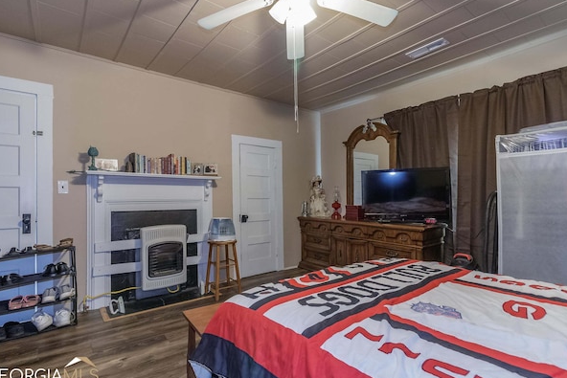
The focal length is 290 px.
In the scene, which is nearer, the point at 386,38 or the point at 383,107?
the point at 386,38

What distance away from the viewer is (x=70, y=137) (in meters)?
2.87

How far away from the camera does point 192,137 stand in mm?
3632

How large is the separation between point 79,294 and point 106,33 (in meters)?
2.50

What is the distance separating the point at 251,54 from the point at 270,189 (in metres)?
2.02

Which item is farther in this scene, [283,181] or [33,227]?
[283,181]

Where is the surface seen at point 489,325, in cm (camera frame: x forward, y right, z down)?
(101, 73, 49)

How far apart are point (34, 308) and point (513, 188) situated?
4318mm

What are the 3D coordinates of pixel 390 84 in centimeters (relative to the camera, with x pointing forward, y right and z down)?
(369, 138, -135)

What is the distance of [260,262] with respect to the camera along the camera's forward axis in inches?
167

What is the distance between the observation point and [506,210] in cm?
241

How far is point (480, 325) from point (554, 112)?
2.50 metres

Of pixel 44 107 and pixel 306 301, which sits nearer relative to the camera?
pixel 306 301

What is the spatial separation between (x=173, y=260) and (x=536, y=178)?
11.6ft

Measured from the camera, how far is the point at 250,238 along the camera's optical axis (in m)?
4.14

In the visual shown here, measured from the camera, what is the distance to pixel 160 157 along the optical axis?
3.39 metres

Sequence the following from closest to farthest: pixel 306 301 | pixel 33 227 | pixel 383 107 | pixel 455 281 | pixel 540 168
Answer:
pixel 306 301, pixel 455 281, pixel 540 168, pixel 33 227, pixel 383 107

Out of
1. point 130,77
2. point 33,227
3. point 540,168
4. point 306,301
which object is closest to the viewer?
point 306,301

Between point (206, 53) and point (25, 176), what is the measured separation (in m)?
2.04

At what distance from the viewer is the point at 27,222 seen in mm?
2659

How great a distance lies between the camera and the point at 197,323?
5.62 feet

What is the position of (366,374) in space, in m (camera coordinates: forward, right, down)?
(0.83, 0.24, 0.54)

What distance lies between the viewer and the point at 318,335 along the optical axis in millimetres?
1004
